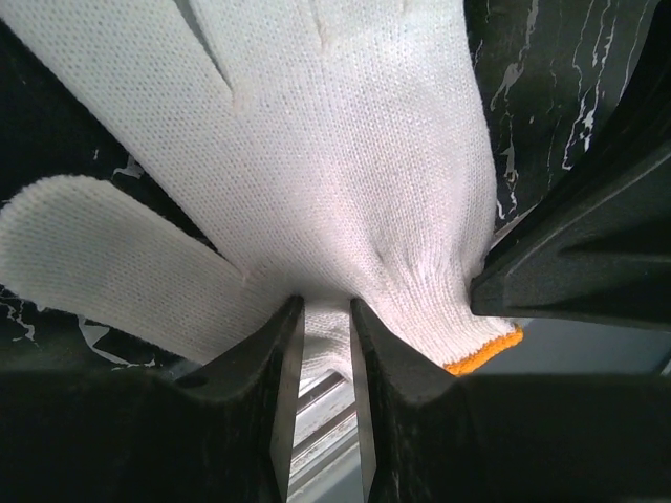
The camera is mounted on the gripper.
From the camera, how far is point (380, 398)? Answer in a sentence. The picture puts point (380, 398) at a depth of 2.8 inches.
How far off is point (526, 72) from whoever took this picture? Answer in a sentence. Point (526, 72) appears at a camera distance of 6.9 inches.
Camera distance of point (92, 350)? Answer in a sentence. Point (92, 350) has a depth from the camera of 4.7 inches.
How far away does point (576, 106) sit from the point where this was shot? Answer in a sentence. In camera coordinates, point (576, 106) has a depth of 8.1 inches.
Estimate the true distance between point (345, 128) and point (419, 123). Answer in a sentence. A straight line from point (345, 128) to point (419, 123) would be 1.0 inches long.
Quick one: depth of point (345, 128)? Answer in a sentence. The scene depth at point (345, 128) is 4.7 inches.
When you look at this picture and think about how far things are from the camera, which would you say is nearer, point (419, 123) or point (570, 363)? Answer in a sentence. The nearer to the camera, of point (419, 123) and point (570, 363), is point (419, 123).
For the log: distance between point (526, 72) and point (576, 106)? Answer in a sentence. The distance separating point (526, 72) and point (576, 106) is roughly 2.0 inches.
